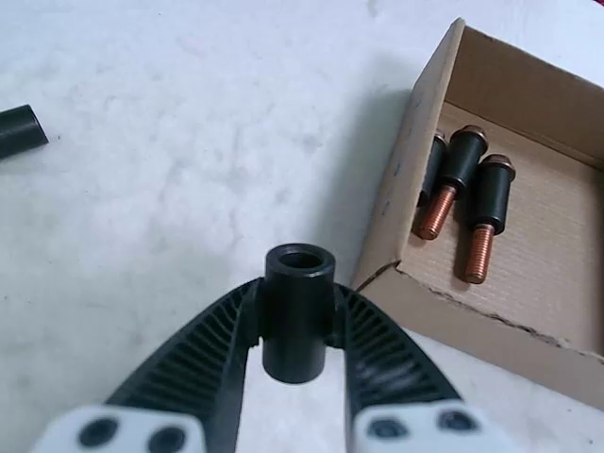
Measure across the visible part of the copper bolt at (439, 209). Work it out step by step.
True size ≈ 3.1 cm
Endpoints: (424, 239), (451, 186)
Size in pixels = sqrt((451 - 424)^2 + (239 - 186)^2) = 59 px
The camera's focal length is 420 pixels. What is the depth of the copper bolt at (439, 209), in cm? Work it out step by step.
Distance from the camera = focal length * true size / size in pixels = 420 * 3.1 / 59 = 22.1 cm
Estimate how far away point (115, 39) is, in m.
0.229
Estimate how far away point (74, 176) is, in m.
0.189
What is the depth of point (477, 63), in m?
0.232
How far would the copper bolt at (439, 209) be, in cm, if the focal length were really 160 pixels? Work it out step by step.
Distance from the camera = focal length * true size / size in pixels = 160 * 3.1 / 59 = 8.4 cm
